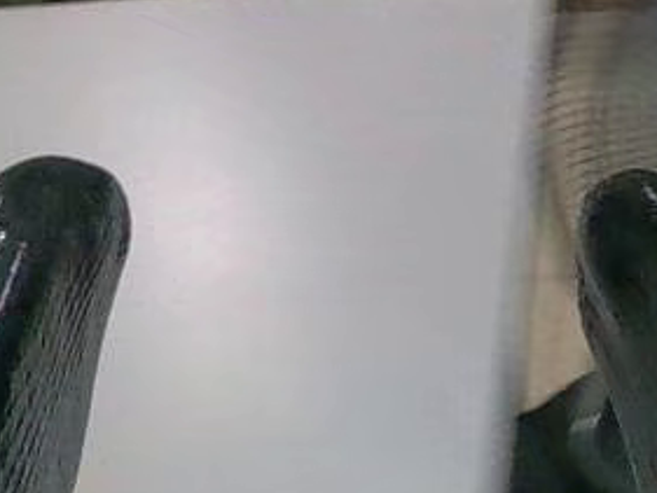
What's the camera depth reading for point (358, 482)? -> The depth of point (358, 482) is 332 mm.
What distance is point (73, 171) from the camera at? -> The depth at point (73, 171) is 91 mm.
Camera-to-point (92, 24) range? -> Relative to the camera, point (92, 24) sits at a depth of 841 mm.
